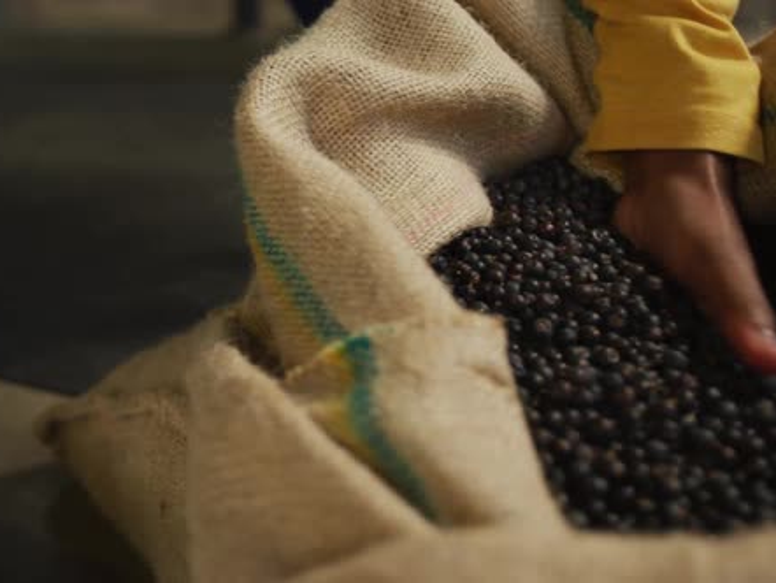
the yellow fabric cuff @ 676,132 z distance from camera = 121.7 cm.
the point at 288,462 z-depth = 94.7 cm.
distance from camera to the point at 255,201 = 111.3 cm.
farthest of the point at 668,453 and the point at 571,264 = The point at 571,264.
straight-line distance the yellow fabric cuff @ 676,132 to the point at 668,453 = 30.0 cm.
point-to-point distance the point at 288,462–the point at 255,201 = 22.6 cm.
